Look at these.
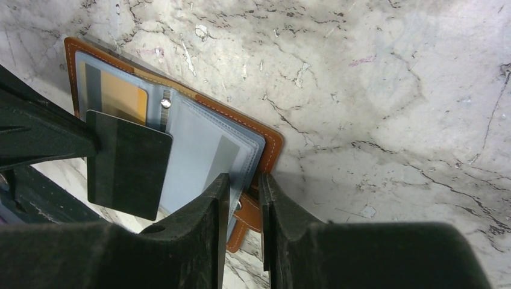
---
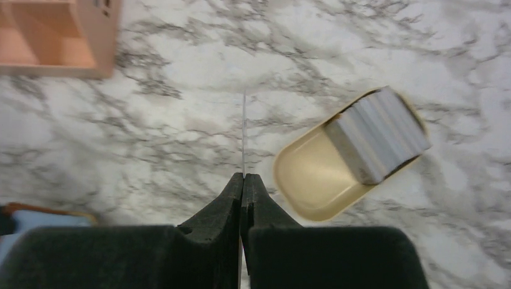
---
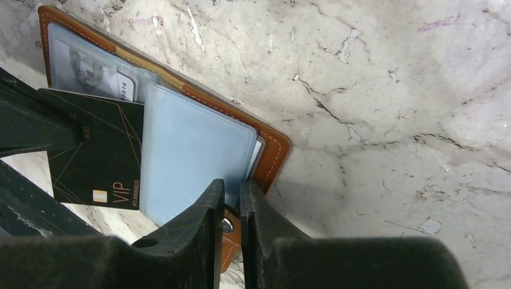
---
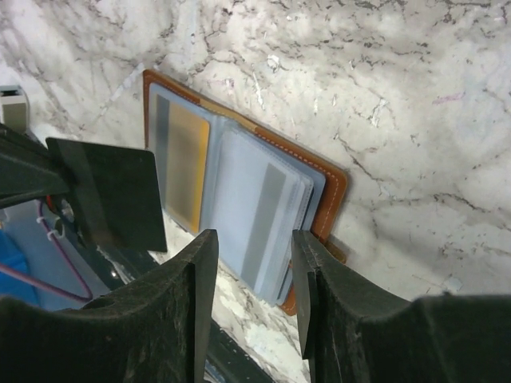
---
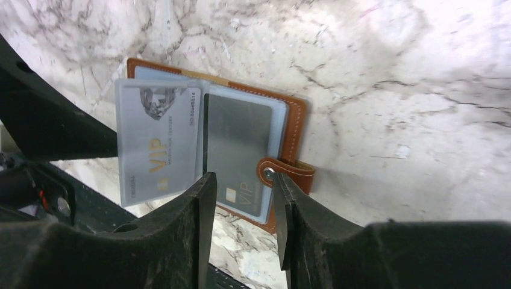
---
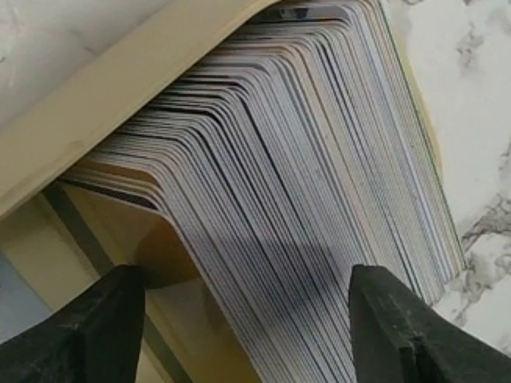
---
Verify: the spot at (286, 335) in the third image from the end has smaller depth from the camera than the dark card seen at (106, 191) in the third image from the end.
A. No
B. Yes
A. No
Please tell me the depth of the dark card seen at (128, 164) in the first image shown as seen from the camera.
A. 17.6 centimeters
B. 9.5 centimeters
A. 17.6 centimeters
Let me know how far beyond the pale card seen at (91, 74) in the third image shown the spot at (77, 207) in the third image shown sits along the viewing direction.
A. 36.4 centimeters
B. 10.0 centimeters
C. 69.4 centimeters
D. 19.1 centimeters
B. 10.0 centimeters
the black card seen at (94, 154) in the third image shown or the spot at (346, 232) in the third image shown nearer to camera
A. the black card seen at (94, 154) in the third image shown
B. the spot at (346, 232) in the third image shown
B. the spot at (346, 232) in the third image shown
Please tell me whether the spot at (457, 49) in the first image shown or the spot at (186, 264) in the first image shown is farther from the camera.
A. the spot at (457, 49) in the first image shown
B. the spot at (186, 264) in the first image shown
A. the spot at (457, 49) in the first image shown
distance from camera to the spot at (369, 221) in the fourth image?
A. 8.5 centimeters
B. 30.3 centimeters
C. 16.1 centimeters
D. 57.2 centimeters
C. 16.1 centimeters
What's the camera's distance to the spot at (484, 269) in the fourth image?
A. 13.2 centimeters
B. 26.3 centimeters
A. 13.2 centimeters
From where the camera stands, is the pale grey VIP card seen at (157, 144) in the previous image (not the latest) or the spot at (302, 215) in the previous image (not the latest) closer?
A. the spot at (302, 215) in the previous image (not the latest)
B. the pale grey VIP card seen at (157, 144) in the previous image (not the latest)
A. the spot at (302, 215) in the previous image (not the latest)
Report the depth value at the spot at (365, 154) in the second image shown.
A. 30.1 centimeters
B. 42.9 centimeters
A. 30.1 centimeters
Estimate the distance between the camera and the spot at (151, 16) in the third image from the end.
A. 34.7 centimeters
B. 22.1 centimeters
B. 22.1 centimeters
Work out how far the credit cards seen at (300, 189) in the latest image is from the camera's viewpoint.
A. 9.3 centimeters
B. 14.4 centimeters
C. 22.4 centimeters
B. 14.4 centimeters
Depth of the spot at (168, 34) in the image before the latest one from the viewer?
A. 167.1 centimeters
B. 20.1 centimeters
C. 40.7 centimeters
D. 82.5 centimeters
B. 20.1 centimeters
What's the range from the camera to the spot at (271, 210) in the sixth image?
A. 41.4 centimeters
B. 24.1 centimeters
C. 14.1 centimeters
C. 14.1 centimeters
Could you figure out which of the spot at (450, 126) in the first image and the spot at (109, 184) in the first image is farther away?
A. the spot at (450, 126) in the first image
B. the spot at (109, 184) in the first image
B. the spot at (109, 184) in the first image
